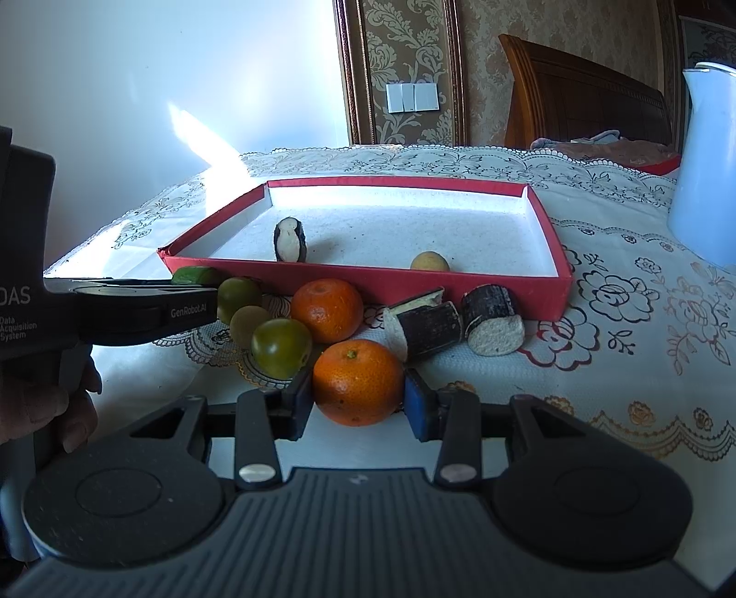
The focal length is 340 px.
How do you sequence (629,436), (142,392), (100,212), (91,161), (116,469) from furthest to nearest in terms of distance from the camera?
(100,212) > (91,161) > (142,392) > (629,436) > (116,469)

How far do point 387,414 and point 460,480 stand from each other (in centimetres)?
7.5

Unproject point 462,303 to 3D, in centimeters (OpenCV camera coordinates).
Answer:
(6.2, 0.8, 19.5)

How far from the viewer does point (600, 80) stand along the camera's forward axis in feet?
3.596

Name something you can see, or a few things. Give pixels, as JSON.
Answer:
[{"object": "lace cloth", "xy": [644, 350]}, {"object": "pale blue jug", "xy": [709, 170]}]

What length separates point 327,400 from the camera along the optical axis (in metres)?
0.125

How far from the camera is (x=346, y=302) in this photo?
0.647ft

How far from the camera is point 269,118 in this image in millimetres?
855

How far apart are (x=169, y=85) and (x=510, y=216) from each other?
91.0 cm

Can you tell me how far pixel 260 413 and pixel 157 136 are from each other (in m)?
0.984

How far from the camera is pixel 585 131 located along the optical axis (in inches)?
43.78

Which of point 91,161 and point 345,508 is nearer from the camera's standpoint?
point 345,508

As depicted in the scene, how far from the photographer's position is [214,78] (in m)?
0.744

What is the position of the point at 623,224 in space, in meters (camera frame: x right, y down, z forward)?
(0.306, -0.076, 0.302)

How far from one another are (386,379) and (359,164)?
0.506m

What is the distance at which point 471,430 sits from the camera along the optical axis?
7.1cm

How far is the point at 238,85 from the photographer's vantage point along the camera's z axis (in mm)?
778

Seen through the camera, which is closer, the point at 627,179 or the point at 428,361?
the point at 428,361
